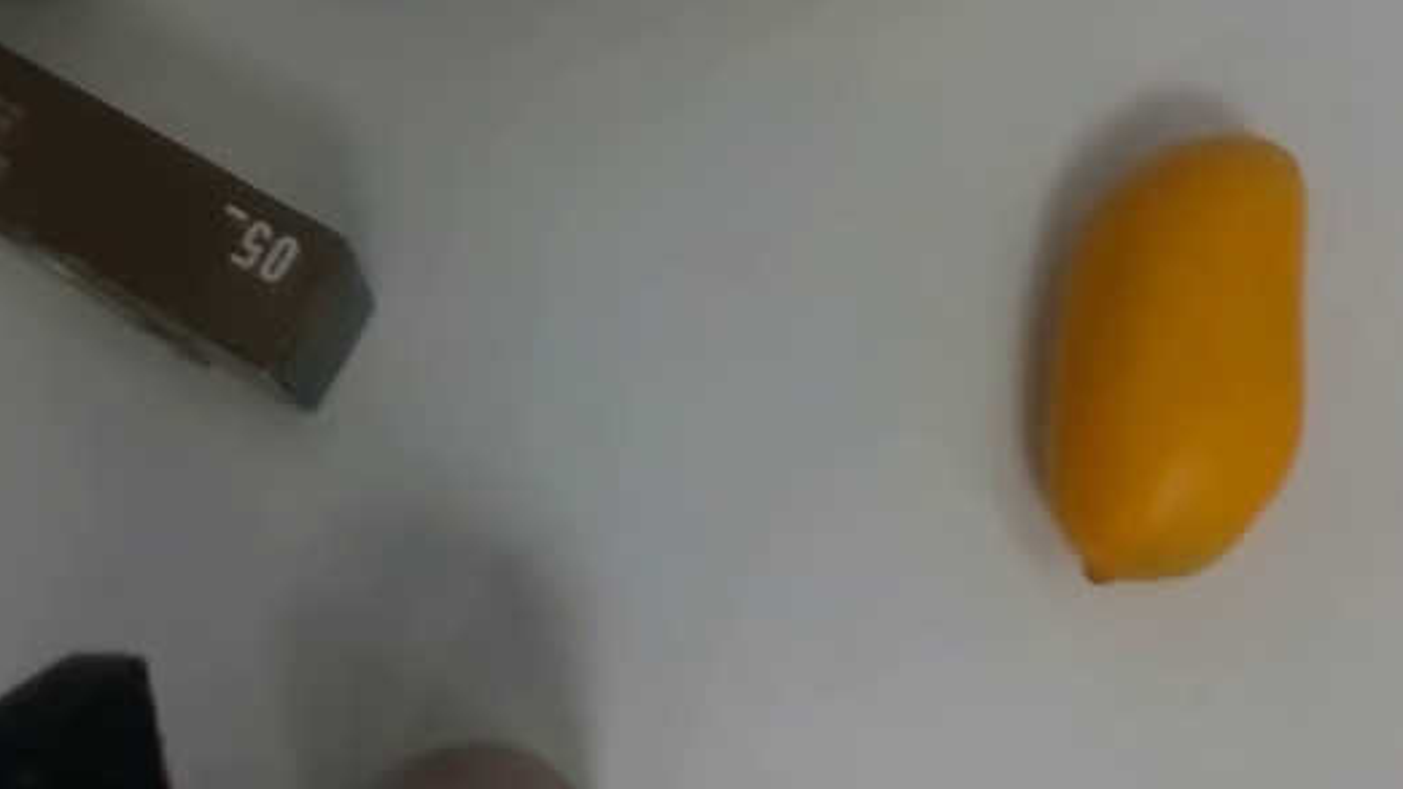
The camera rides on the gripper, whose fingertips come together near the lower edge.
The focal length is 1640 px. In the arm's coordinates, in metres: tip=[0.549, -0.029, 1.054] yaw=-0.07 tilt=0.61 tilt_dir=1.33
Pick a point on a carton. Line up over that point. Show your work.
Carton: at (154, 230)
Going straight down, the gripper lands at: (643, 713)
Error right in the picture ≈ -0.109 m
Error up in the picture ≈ 0.103 m
Picture right, in the arm's axes = (cos(yaw), sin(yaw)) = (cos(-0.07), sin(-0.07)) = (0.998, -0.070)
Picture up, in the arm's axes = (-sin(yaw), cos(yaw)) = (0.070, 0.998)
Move = error right * picture right + error up * picture up = -0.109 * (0.998, -0.070) + 0.103 * (0.070, 0.998) = (-0.102, 0.110) m
Goal = tip + move = (0.549, -0.029) + (-0.102, 0.110) = (0.447, 0.081) m
Length of the move = sqrt((-0.102)^2 + 0.110^2) = 0.150 m
Already lined up (within 0.02 m)? 0.150 >= 0.02, so no
